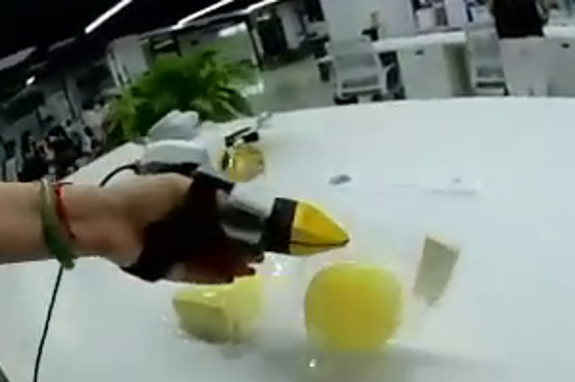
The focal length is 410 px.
**Question:** Scanning the image column by column from right to left, which do you reach first, the potted plant or the round yellow silicone block @ 352,306?
**Answer:** The round yellow silicone block.

**Question:** Which statement about distance from the camera is true: the potted plant is nearer or the round yellow silicone block @ 352,306 is nearer?
**Answer:** The round yellow silicone block is nearer.

**Question:** Looking from the camera, should the label 'the potted plant is on the left of the round yellow silicone block @ 352,306' be rejected?
**Answer:** No.

**Question:** First claim: the potted plant is nearer the camera than the round yellow silicone block @ 352,306. Second claim: the round yellow silicone block @ 352,306 is nearer the camera than the potted plant. Which is true, the first claim or the second claim?
**Answer:** The second claim.

